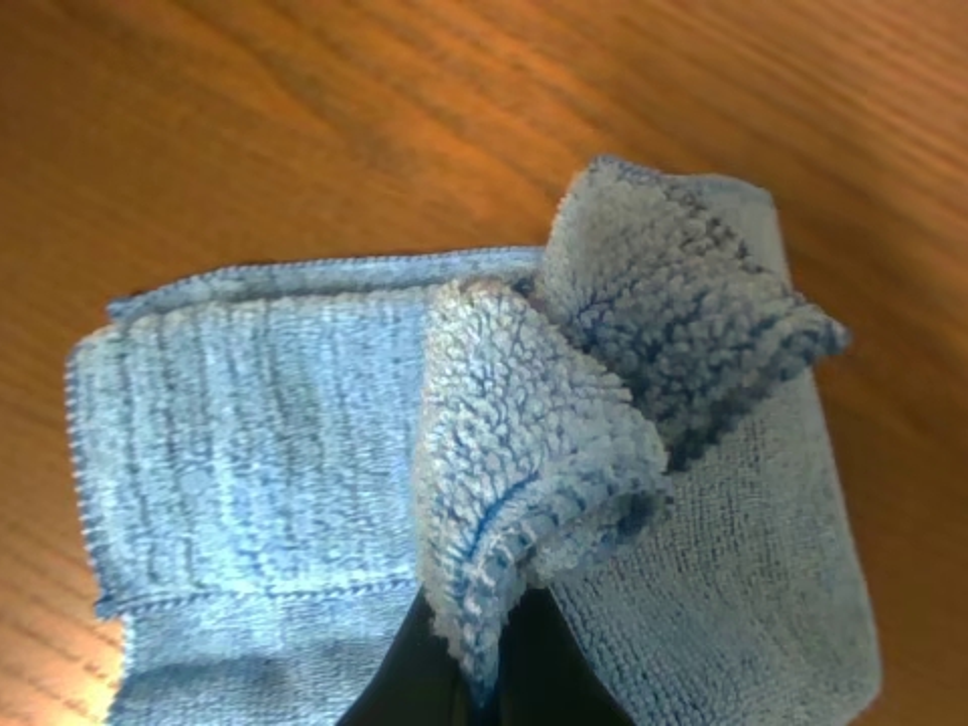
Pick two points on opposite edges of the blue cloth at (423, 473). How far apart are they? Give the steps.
Actual size ~ 18.9 cm
Edge pixels: (80, 510), (824, 430)
Size in the image = sqrt((824 - 80)**2 + (510 - 430)**2) = 748 px
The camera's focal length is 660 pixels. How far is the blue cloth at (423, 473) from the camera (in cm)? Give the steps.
Distance from the camera = focal length * actual size / size in the image = 660 * 18.9 / 748 = 16.7 cm
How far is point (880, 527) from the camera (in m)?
0.177
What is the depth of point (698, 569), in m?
0.165
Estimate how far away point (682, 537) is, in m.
0.166
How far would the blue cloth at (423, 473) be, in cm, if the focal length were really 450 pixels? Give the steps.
Distance from the camera = focal length * actual size / size in the image = 450 * 18.9 / 748 = 11.4 cm
